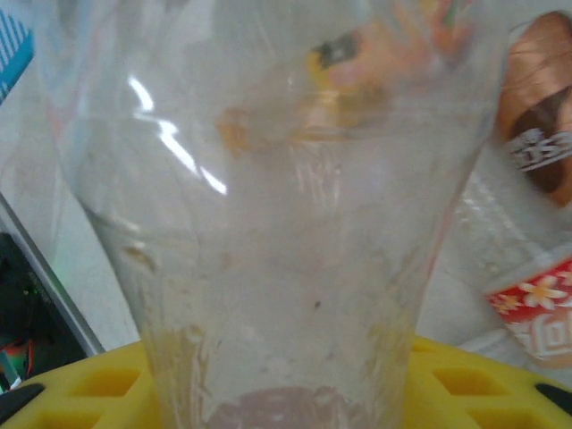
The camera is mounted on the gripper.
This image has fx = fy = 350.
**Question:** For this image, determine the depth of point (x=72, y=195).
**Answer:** 381 mm

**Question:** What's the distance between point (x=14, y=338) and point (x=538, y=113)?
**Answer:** 469 mm

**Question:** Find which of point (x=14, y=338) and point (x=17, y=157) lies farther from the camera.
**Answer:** point (x=17, y=157)

